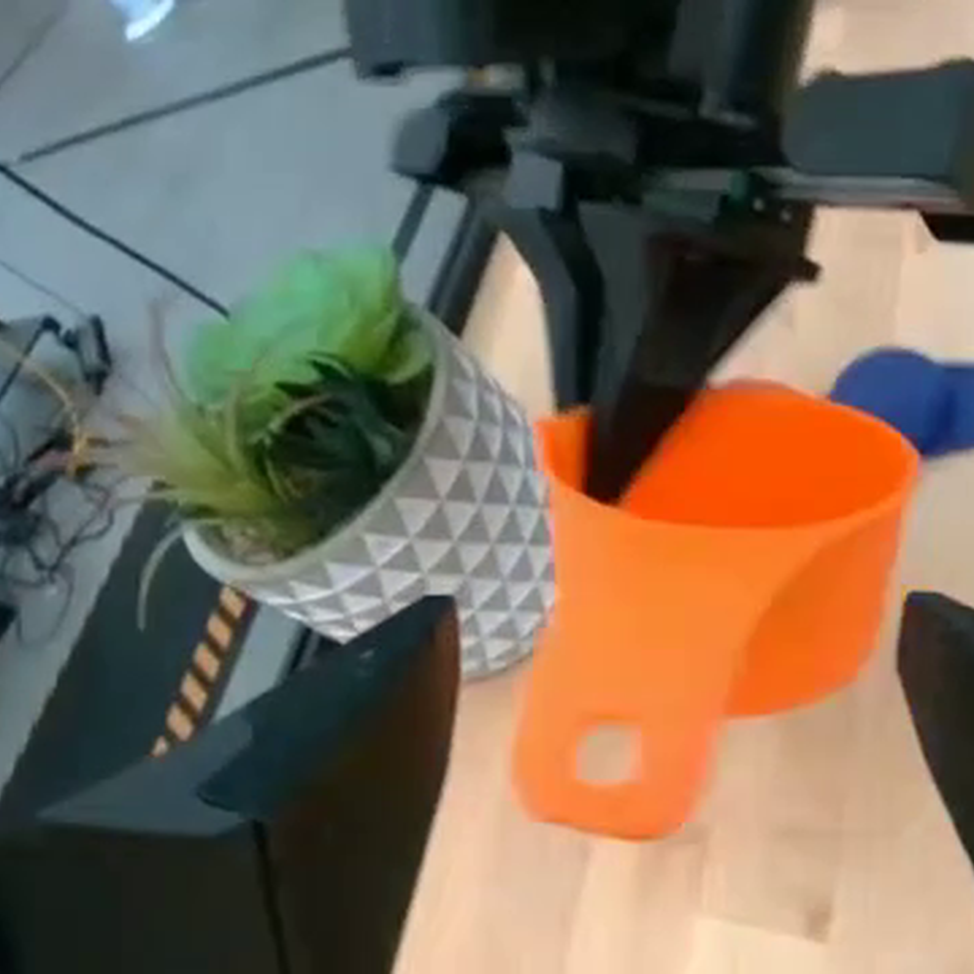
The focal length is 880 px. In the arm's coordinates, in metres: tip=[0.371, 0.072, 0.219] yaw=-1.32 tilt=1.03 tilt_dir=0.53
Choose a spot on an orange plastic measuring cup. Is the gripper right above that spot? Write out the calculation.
Orange plastic measuring cup: at (726, 572)
Spot straight below the gripper: (932, 930)
Offset right in the image ≈ -0.002 m
Offset up in the image ≈ 0.028 m
Image right, in the arm's axes = (cos(yaw), sin(yaw)) = (cos(-1.32), sin(-1.32)) = (0.248, -0.969)
Image up, in the arm's axes = (-sin(yaw), cos(yaw)) = (0.969, 0.248)
Move = offset right · image right + offset up · image up = -0.002 · (0.248, -0.969) + 0.028 · (0.969, 0.248) = (0.027, 0.009) m
Target = tip + move = (0.371, 0.072) + (0.027, 0.009) = (0.398, 0.081) m
Length of the move = √(0.027² + 0.009²) = 0.028 m
Lined up (within 0.02 m)? 0.028 ≥ 0.02, so no
